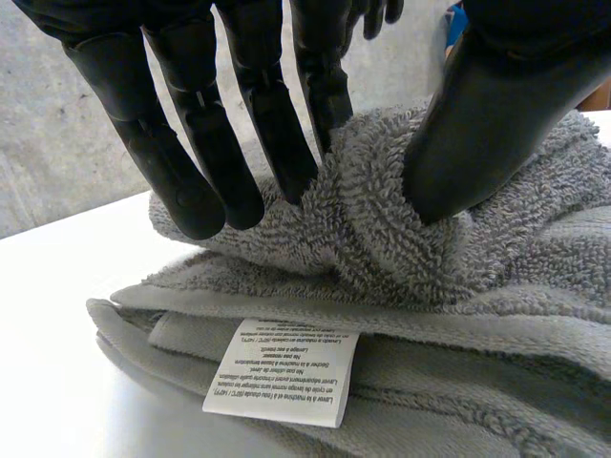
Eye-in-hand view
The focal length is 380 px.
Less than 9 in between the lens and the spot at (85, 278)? No
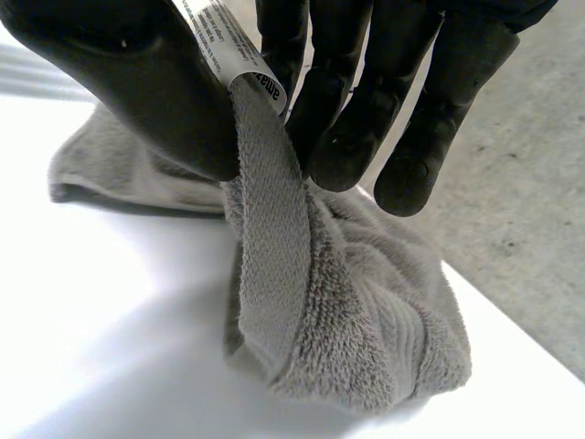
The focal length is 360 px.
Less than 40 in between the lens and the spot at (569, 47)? Yes
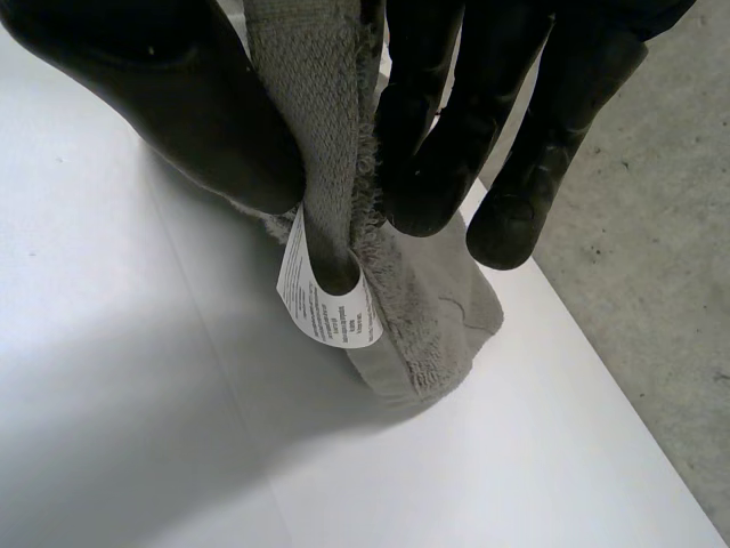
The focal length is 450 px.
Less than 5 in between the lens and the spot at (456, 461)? No
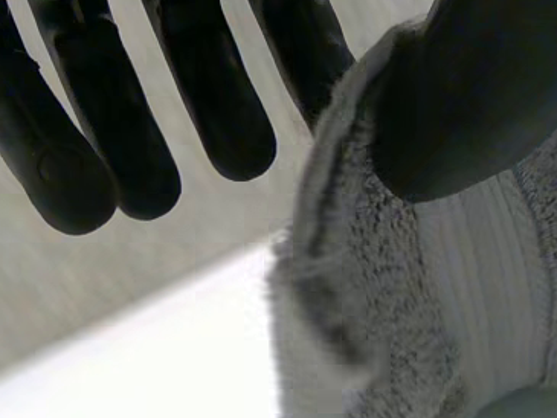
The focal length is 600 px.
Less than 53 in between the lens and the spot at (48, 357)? Yes
